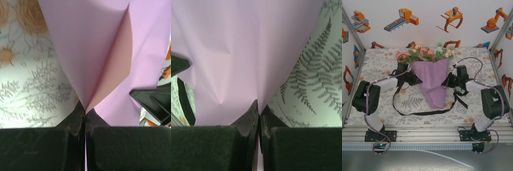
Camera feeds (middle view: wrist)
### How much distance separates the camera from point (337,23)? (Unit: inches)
The camera is separated from point (337,23) by 5.2 in.

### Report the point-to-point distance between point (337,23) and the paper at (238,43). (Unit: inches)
Taking depth into account, point (337,23) and the paper at (238,43) are 4.4 in apart.

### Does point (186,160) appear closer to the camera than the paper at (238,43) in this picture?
Yes

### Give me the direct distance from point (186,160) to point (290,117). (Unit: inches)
Straight-line distance, point (186,160) to point (290,117): 7.1 in.

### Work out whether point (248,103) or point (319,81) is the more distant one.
As for point (248,103) and point (319,81), the farther away is point (248,103).

